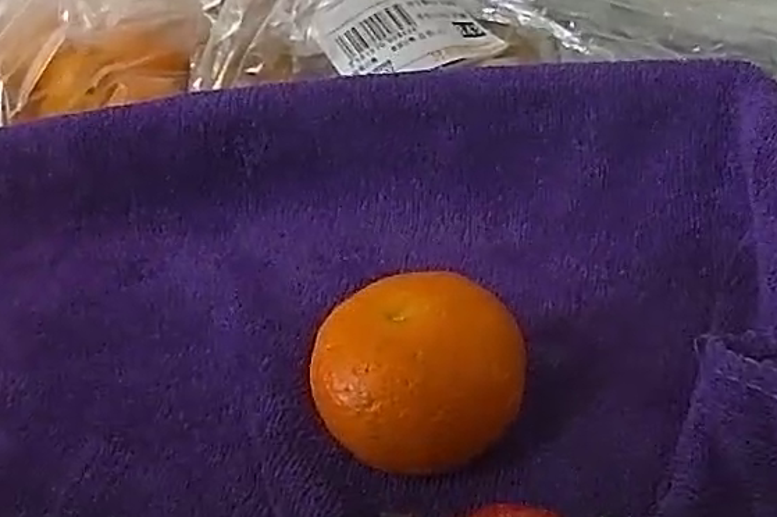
- If the robot was trying to centre the towel at (89,509), did its aim overshoot to the left?
- No.
- If the frame stays fixed, which way must the picture move to put the towel at (89,509) in the centre, right or left?
- Right.
